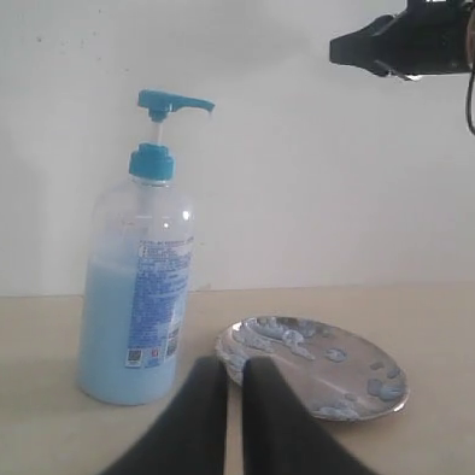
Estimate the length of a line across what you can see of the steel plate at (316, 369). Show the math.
Real span ≈ 20.5 cm
Edges: (225, 329), (404, 404)
Span in the image = √((404 - 225)² + (404 - 329)²) = 194 px
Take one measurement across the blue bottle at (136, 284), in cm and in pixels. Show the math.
Real span ≈ 27.2 cm
Edges: (120, 404), (162, 92)
Span in the image = √((162 - 120)² + (404 - 92)²) = 315 px
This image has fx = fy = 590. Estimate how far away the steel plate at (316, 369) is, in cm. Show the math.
Distance from the camera = focal length × real span / span in the image = 590 × 20.5 / 194 = 62.3 cm
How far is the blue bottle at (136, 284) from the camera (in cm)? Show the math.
Distance from the camera = focal length × real span / span in the image = 590 × 27.2 / 315 = 50.9 cm
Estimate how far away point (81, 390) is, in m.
0.547
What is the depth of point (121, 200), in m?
0.489
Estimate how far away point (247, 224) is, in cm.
79.4
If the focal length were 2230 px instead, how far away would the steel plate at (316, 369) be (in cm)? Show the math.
Distance from the camera = focal length × real span / span in the image = 2230 × 20.5 / 194 = 235.6 cm
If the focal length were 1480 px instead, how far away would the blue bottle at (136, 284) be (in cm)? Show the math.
Distance from the camera = focal length × real span / span in the image = 1480 × 27.2 / 315 = 127.8 cm
